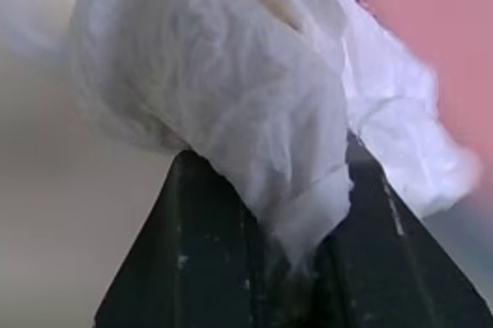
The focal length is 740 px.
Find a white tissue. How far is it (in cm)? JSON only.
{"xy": [224, 42], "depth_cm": 7.7}
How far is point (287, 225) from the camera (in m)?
0.069
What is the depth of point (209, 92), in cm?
7.6
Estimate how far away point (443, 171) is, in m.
0.096
